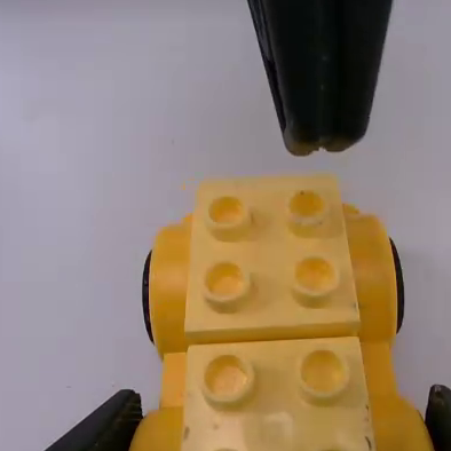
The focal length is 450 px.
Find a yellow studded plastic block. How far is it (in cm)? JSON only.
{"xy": [278, 444], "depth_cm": 7.2}
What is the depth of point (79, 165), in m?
0.166
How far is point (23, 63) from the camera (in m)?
0.204
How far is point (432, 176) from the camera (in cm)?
15.9
